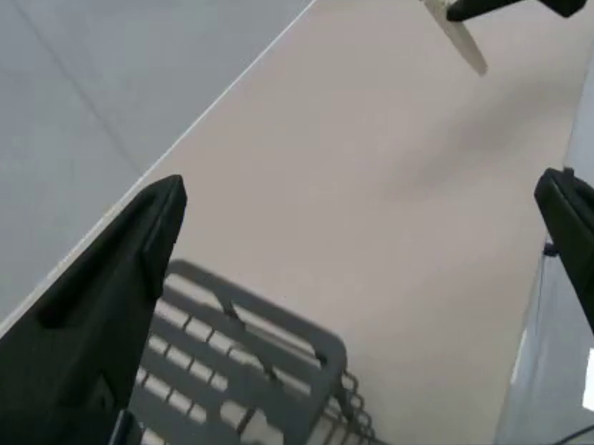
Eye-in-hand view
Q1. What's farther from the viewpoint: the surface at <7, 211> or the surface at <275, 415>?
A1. the surface at <7, 211>

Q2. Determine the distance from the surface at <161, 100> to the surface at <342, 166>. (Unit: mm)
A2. Estimated: 299 mm.

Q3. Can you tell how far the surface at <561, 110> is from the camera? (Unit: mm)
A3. Maybe 564 mm.

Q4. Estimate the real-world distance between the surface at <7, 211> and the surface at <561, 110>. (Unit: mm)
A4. Roughly 681 mm in a straight line.

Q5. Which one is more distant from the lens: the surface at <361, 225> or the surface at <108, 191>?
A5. The surface at <108, 191> lies farther out.

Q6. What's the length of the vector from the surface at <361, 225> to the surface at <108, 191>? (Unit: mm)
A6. Looks like 369 mm.

